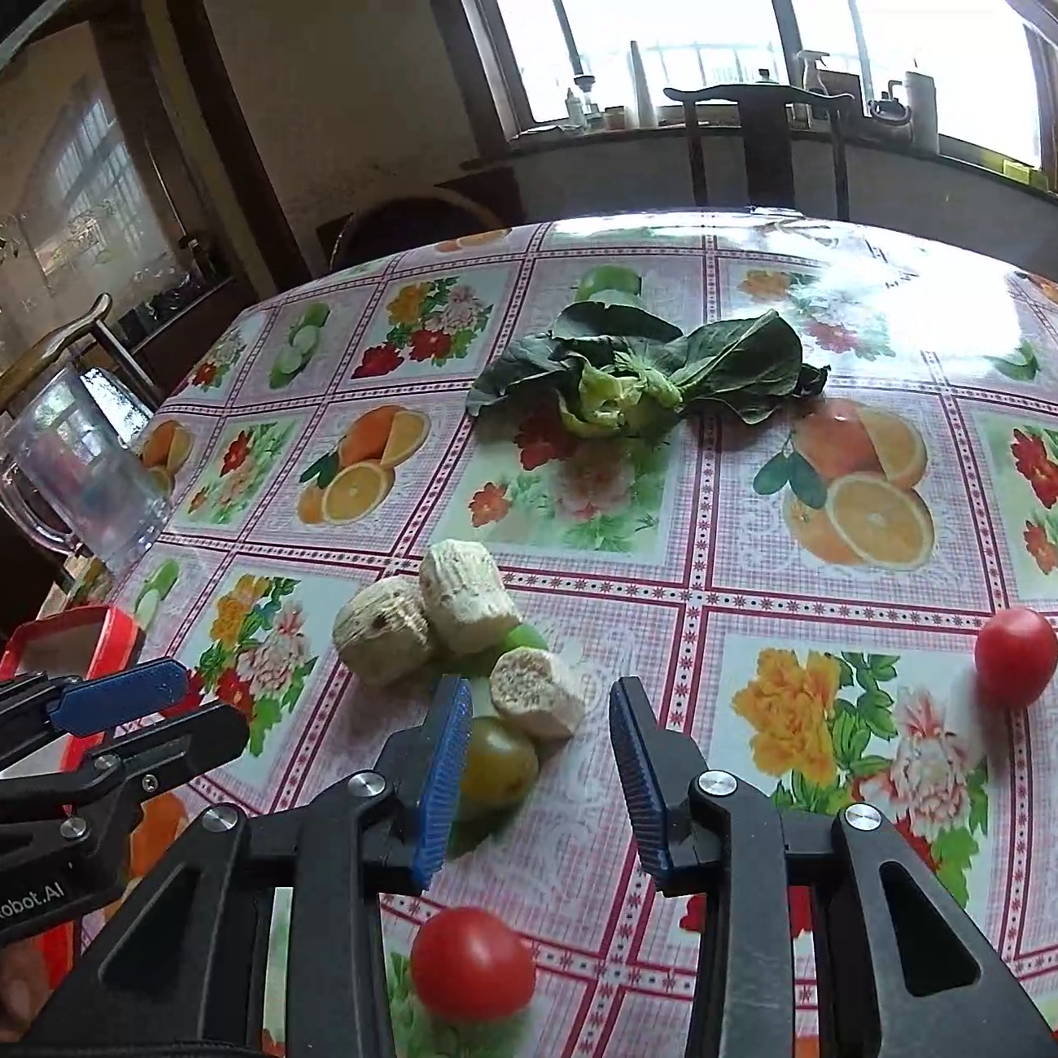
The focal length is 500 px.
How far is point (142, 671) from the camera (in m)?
0.136
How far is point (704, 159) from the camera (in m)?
0.891
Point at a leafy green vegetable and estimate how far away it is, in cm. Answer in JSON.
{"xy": [720, 365], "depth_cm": 21.0}
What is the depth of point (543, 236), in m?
0.316
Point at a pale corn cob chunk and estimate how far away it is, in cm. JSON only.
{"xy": [472, 611], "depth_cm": 15.8}
